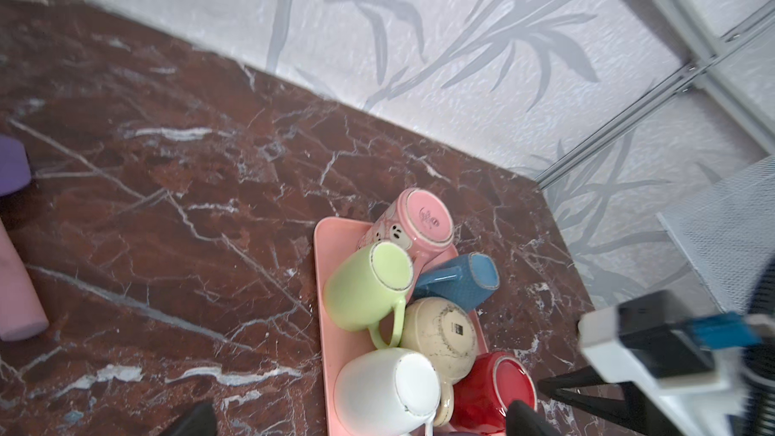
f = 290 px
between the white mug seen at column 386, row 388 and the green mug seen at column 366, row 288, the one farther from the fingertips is the green mug.
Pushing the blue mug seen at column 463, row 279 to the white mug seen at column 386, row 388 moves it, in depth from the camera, closer
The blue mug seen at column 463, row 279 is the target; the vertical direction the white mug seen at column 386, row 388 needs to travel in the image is up.
